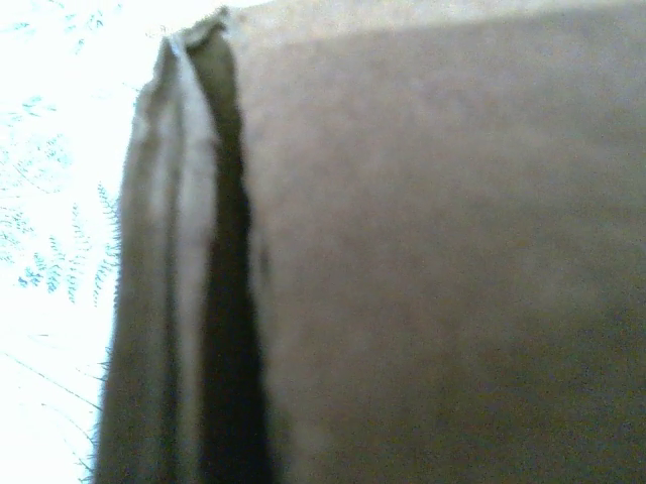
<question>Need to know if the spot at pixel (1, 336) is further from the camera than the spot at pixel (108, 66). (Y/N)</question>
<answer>N</answer>
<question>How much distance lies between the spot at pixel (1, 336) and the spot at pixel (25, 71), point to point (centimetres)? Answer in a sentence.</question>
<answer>A straight line from the spot at pixel (1, 336) to the spot at pixel (25, 71) would be 19.2 centimetres long.</answer>
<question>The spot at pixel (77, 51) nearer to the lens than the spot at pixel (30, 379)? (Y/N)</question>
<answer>N</answer>
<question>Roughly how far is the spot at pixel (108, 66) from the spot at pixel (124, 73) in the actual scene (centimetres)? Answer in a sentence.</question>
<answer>The spot at pixel (108, 66) and the spot at pixel (124, 73) sit about 1.6 centimetres from each other.</answer>
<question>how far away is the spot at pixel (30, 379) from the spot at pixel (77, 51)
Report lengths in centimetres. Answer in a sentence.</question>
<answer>The spot at pixel (77, 51) and the spot at pixel (30, 379) sit about 22.3 centimetres from each other.</answer>
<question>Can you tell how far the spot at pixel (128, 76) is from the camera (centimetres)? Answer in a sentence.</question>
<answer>The spot at pixel (128, 76) lies at roughly 25.8 centimetres from the camera.</answer>
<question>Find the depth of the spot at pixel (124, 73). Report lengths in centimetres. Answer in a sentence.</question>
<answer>By my estimate, the spot at pixel (124, 73) is 26.0 centimetres from the camera.</answer>
